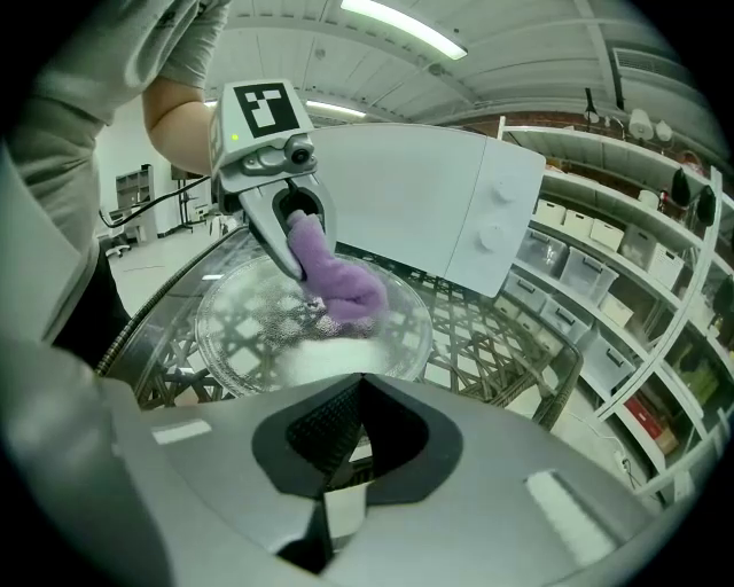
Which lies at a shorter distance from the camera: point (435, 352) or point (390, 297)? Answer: Point (435, 352)
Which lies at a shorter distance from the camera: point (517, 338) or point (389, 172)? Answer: Point (517, 338)
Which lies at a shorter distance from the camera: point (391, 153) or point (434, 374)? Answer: Point (434, 374)
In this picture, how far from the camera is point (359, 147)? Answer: 266 millimeters
